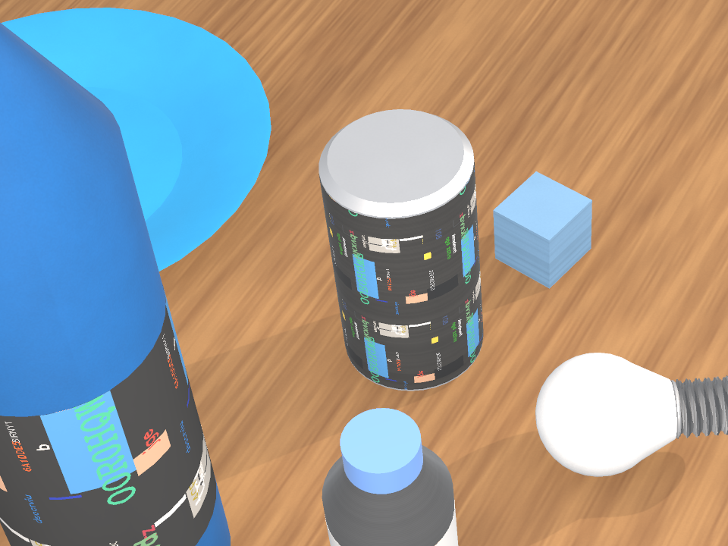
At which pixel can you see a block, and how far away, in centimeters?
(542,229), 74.4 centimeters

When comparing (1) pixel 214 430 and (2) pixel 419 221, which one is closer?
(2) pixel 419 221

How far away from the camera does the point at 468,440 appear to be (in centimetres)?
70.6

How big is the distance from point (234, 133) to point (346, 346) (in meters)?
0.164

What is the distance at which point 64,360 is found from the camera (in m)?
0.521

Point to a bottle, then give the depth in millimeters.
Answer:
(388, 486), 573 millimeters

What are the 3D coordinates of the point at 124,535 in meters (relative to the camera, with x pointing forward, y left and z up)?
(0.597, 0.091, -0.100)

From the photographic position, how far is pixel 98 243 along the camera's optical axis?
502 millimetres

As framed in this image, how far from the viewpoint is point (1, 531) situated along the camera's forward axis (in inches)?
27.35

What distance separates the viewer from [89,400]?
54.0 cm

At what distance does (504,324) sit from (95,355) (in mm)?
273

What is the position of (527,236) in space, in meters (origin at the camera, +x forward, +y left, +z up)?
(0.749, -0.078, 0.018)

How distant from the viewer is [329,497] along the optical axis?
1.953 ft

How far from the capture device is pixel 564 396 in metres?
0.657

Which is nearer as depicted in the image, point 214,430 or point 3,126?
point 3,126

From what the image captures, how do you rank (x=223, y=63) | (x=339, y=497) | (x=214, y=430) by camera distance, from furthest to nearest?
(x=223, y=63) > (x=214, y=430) > (x=339, y=497)

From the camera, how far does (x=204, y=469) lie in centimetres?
62.6

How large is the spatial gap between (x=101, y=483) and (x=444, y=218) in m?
0.181

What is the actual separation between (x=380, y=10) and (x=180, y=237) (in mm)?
220
